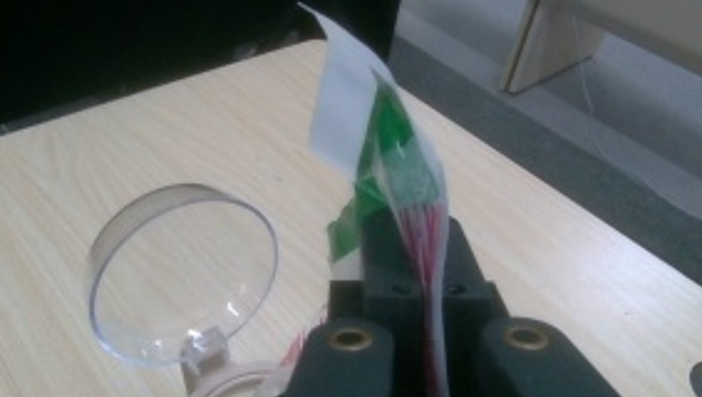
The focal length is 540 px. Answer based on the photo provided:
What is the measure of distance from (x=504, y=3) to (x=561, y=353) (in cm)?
244.8

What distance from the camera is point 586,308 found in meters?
0.411

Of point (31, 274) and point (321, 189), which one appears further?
point (321, 189)

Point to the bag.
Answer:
(388, 150)

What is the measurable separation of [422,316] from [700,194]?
175.7 centimetres

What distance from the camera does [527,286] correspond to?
0.420 meters

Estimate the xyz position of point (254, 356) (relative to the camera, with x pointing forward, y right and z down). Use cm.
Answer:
(35.4, -6.4, 10.4)

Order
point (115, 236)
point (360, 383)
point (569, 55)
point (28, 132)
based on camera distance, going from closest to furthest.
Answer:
point (360, 383) < point (115, 236) < point (28, 132) < point (569, 55)

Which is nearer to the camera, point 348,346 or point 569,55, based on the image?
point 348,346

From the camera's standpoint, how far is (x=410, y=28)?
205.9 cm

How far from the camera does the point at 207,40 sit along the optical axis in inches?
40.56

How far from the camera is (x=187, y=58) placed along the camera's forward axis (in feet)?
3.329

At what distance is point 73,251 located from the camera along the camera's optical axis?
39.8 centimetres

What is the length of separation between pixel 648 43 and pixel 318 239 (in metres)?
1.379

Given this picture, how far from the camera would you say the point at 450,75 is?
6.030ft

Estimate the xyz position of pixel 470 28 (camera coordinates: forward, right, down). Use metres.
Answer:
(2.104, 0.462, -0.658)

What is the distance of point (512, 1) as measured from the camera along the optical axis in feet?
7.521

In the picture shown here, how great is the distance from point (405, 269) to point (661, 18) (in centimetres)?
160.1
